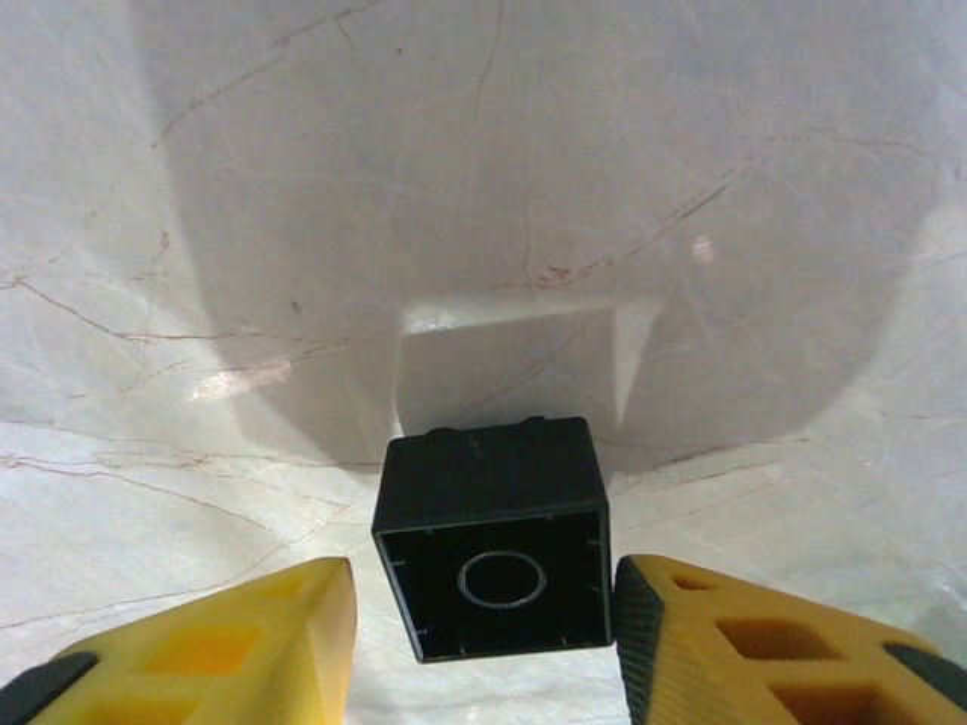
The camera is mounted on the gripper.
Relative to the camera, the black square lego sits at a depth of 7.8 cm.
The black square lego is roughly 3.2 cm across.
